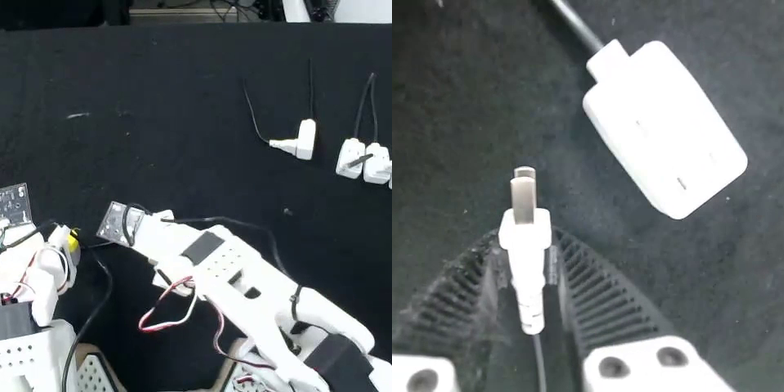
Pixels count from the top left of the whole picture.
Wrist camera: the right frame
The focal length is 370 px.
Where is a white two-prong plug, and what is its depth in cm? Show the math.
Location: (524, 221)
Edge pixels: (524, 167), (524, 331)
Size in pixels = 331 − 167 = 164 px
Physical size ≈ 5.7 cm
Distance from the camera = focal length × physical size / size in pixels = 370 × 5.7 / 164 = 12.9 cm
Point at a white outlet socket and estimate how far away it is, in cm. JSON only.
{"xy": [666, 131], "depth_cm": 11.6}
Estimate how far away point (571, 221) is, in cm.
13.7
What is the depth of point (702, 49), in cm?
12.9
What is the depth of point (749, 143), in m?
0.138
